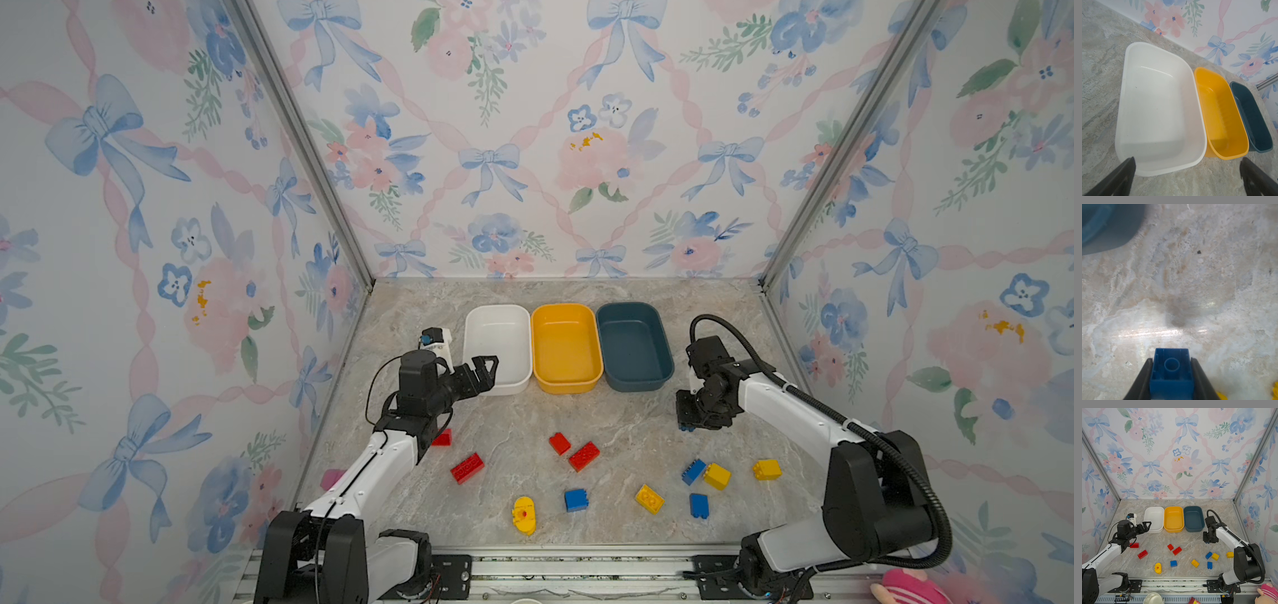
Prompt: For the fingertips, which is closer: the yellow-orange tub at <1219, 105> or the white tub at <1127, 51>?
Response: white tub

